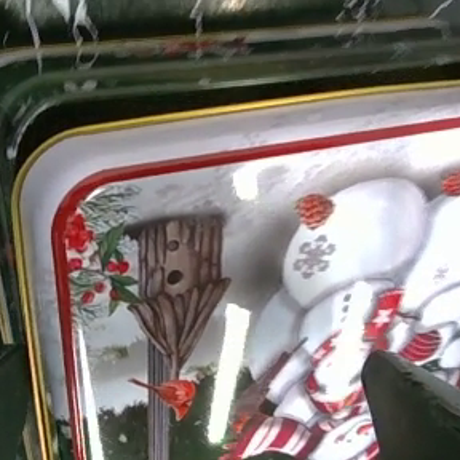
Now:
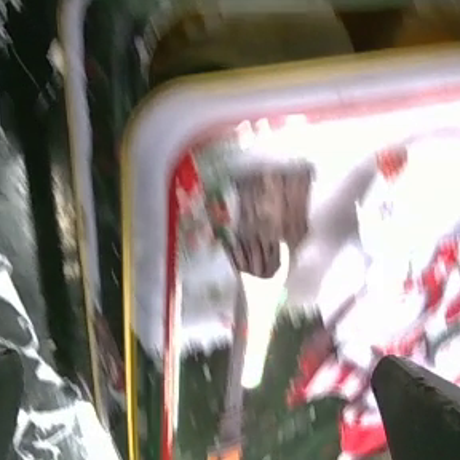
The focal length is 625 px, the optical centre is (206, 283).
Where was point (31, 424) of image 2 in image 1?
out of view
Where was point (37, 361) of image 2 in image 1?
out of view
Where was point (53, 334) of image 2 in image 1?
out of view
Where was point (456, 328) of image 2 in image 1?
hidden
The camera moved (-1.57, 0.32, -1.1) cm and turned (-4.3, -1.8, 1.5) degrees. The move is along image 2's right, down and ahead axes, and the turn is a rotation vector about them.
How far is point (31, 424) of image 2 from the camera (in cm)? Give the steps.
Same point in image 1: out of view, so can't triangulate
Depth: about 22.9 cm
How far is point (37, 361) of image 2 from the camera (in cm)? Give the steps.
Same point in image 1: out of view, so can't triangulate
Depth: about 21.8 cm
